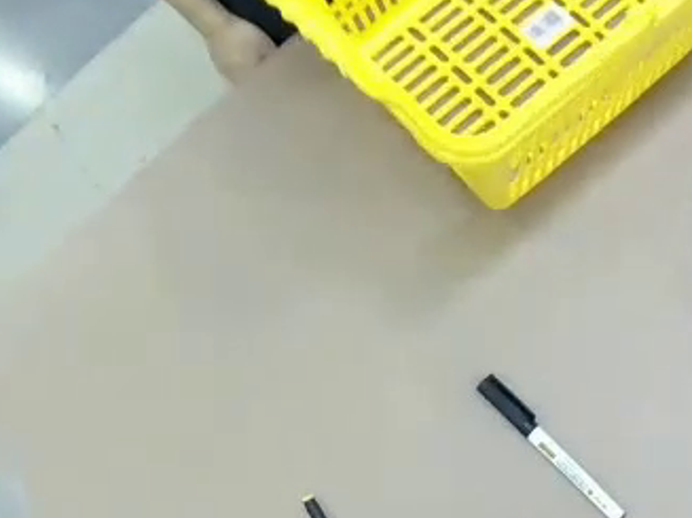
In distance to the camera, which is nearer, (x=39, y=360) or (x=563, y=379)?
(x=563, y=379)

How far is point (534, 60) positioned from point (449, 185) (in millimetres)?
127

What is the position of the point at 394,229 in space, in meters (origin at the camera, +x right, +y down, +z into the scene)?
(0.038, -0.023, 0.591)

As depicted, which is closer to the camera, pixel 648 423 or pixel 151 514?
pixel 648 423

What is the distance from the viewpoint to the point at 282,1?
0.439 m

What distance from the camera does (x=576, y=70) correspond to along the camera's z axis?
1.309 feet

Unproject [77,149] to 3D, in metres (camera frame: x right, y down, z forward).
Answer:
(-0.665, -0.289, 1.827)

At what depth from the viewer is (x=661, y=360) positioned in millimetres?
514

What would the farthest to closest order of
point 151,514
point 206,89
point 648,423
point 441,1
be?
point 206,89
point 441,1
point 151,514
point 648,423

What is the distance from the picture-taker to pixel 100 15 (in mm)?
1947

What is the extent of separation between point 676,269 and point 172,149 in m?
0.430

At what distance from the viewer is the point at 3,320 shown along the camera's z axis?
2.155ft

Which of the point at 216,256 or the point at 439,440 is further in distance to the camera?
the point at 216,256

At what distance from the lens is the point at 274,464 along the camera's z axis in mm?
558

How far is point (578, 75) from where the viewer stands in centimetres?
39.9

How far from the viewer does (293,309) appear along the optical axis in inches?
23.25

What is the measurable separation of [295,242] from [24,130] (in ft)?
5.123

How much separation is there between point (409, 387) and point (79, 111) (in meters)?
1.575

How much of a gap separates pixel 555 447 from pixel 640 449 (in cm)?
6.2

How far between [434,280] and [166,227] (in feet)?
0.767

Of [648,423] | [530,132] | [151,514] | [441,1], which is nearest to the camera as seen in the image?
[530,132]

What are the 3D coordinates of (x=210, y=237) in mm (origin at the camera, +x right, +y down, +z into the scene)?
(-111, -19, 626)

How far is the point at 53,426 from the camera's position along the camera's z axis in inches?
24.10
